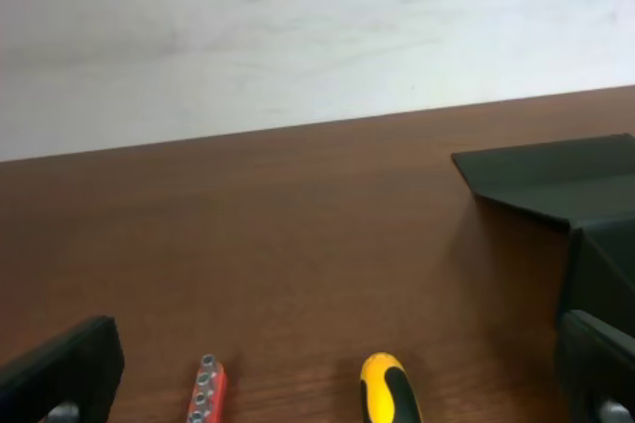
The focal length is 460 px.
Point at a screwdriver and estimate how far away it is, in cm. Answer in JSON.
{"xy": [382, 406], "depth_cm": 23.4}
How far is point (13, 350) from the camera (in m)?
0.330
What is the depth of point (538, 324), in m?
0.307
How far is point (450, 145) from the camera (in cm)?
54.7
